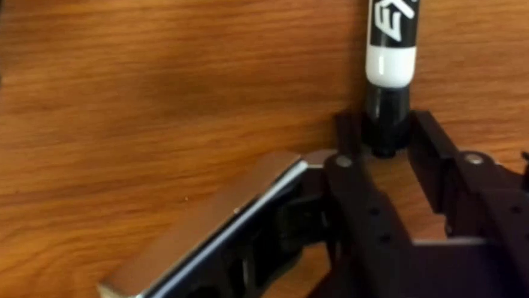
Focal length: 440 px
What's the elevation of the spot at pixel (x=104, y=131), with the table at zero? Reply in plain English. It's 0.0 centimeters up.
